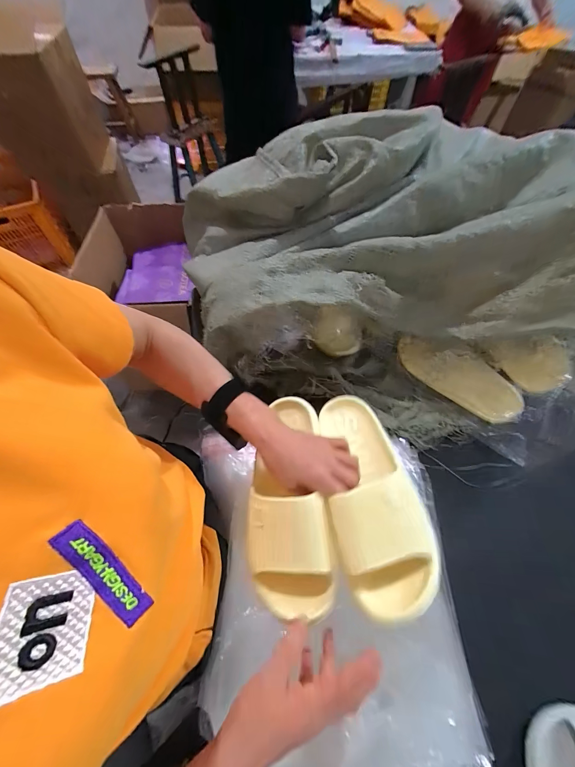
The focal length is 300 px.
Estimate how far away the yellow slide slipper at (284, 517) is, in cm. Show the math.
Edges: (281, 398), (308, 621)
Real size across the view ≈ 26.8 cm
Size in pixels = √((308 - 281)² + (621 - 398)²) = 225 px
Distance = focal length × real size / size in pixels = 300 × 26.8 / 225 = 35.7 cm
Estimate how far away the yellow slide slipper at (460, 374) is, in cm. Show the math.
Edges: (400, 338), (522, 412)
Real size across the view ≈ 26.5 cm
Size in pixels = √((522 - 400)² + (412 - 338)²) = 143 px
Distance = focal length × real size / size in pixels = 300 × 26.5 / 143 = 55.6 cm
